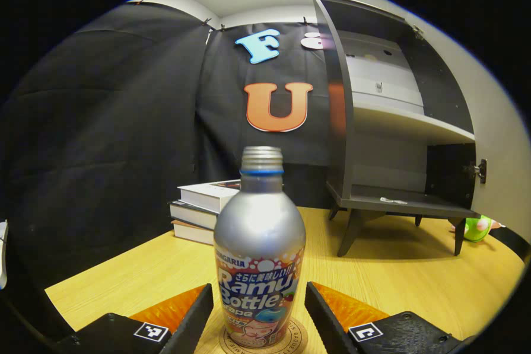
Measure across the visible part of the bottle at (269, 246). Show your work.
True size ≈ 5.5 cm
Edges: (214, 246), (304, 246)
Size in the image = 304 - 214 = 90 px
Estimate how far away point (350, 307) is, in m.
0.097
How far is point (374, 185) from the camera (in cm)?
50.8
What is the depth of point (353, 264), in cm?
32.7
